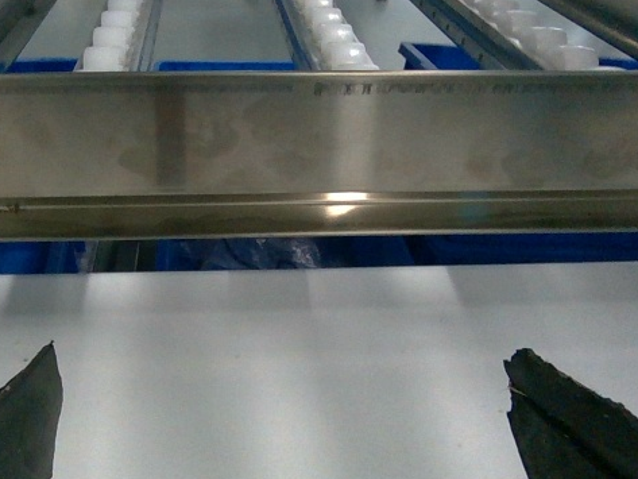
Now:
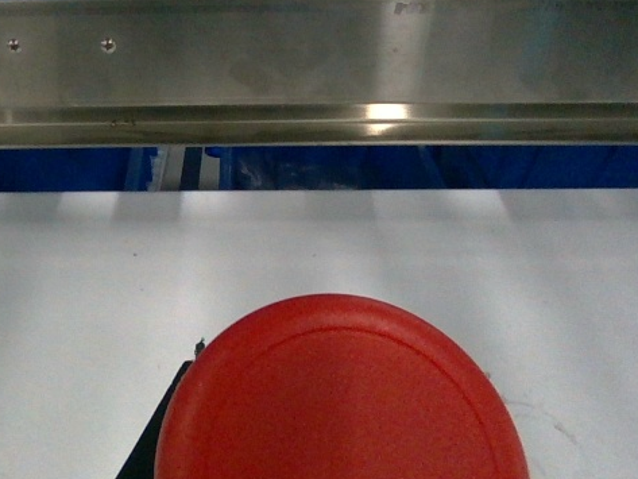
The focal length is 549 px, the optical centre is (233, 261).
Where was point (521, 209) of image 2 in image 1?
[470, 290]
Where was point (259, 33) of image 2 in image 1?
[150, 116]
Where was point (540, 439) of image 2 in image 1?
out of view
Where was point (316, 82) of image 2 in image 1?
[225, 171]
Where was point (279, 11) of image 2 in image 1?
[172, 92]
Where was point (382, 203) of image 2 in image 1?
[317, 285]
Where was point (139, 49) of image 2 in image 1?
[2, 134]
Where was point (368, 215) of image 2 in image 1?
[303, 301]
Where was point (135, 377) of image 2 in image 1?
out of view
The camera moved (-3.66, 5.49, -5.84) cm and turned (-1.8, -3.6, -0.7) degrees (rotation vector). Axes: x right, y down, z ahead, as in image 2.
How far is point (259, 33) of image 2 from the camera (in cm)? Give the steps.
In image 1: (150, 116)
Lens distortion: small
With the camera's turn undone = (150, 116) rotated by (1.8, 3.6, 0.7) degrees = (186, 98)
Disparity in x = 186 - 259 = -73 px
Pixels from centre = 186 - 233 = -47 px
Depth = (focal length * move right - pixels from centre * move ahead) / disparity = (549 * (-3.66) - (-47) * (-5.84)) / (-73) = (-2009.34 - 274.48) / (-73) = -2283.82 / (-73) = 31.3 cm
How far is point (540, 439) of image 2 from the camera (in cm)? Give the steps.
In image 1: out of view, so can't triangulate
Estimated depth ≈ 32.6 cm
